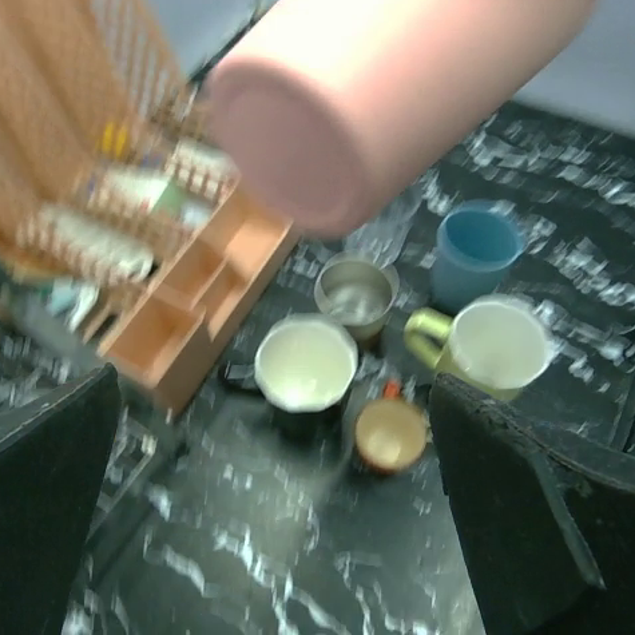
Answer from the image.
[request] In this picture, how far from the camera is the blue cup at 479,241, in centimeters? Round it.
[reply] Approximately 55 centimeters.
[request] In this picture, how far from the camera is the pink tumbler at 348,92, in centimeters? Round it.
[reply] Approximately 13 centimeters.
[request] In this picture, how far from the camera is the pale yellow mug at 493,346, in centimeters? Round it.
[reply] Approximately 48 centimeters.
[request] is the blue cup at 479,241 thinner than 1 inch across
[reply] no
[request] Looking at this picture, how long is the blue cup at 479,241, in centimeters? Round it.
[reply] Probably 11 centimeters.
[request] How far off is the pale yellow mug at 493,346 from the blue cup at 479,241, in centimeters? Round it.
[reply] Approximately 13 centimeters.
